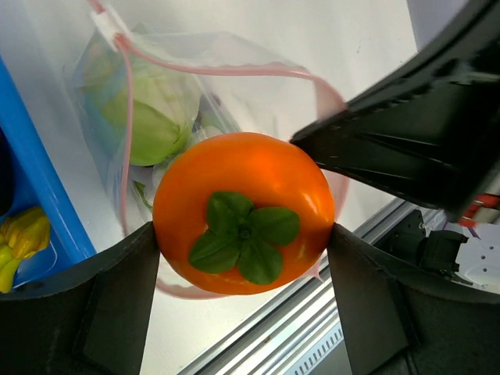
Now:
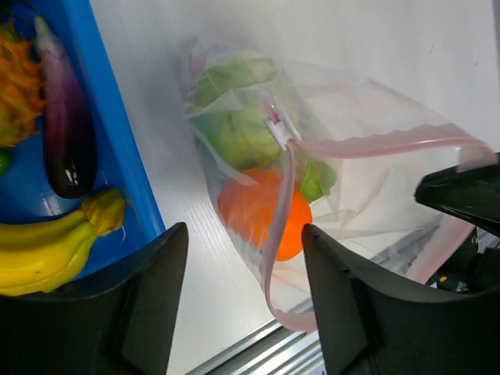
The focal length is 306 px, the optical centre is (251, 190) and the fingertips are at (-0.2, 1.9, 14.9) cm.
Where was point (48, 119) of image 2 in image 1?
out of view
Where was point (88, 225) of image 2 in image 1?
[7, 249]
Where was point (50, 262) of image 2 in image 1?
out of view
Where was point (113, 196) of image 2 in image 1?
[36, 214]
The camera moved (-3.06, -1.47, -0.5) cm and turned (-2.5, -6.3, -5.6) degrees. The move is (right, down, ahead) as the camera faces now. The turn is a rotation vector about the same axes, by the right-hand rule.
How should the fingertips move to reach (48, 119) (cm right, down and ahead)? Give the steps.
Same point in image 1: out of view, so can't triangulate
Depth by eye ≈ 27.8 cm
Right of the camera ≈ -18.7 cm
Down from the camera ≈ -6.5 cm
From the fingertips = (right, down, depth) - fingertips = (-18.7, -6.5, 27.8) - (-0.2, 1.9, 14.9) = (-18.5, -8.4, 12.9) cm
Would the fingertips close on that exact spot? no
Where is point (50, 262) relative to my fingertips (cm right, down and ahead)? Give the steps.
Same point in image 1: out of view, so can't triangulate
Depth by eye ≈ 27.5 cm
Right of the camera ≈ -18.3 cm
Down from the camera ≈ 6.6 cm
From the fingertips = (right, down, depth) - fingertips = (-18.3, 6.6, 27.5) - (-0.2, 1.9, 14.9) = (-18.1, 4.7, 12.6) cm
Would the fingertips close on that exact spot? no
